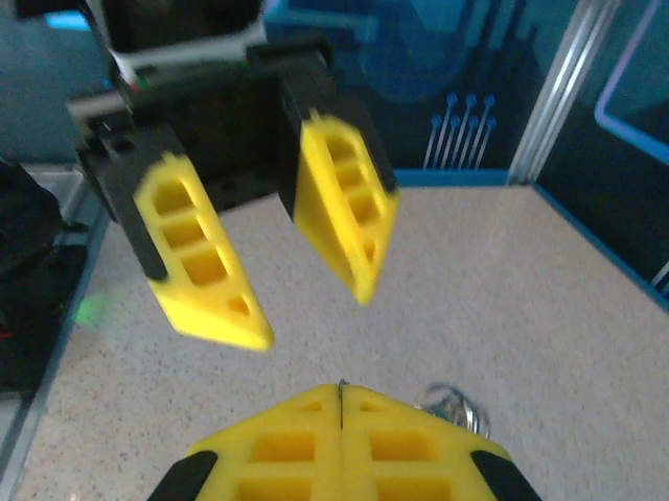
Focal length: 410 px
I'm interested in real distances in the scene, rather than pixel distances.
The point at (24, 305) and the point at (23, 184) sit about 4.4 inches from each other.
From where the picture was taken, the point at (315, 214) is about 6.1 inches away.
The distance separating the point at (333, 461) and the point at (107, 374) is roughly 15.0 inches.
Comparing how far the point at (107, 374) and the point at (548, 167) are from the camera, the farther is the point at (548, 167).
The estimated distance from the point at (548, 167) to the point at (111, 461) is 32.2 inches.
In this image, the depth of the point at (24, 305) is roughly 14.5 inches.
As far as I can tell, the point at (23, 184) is 13.2 inches from the camera.
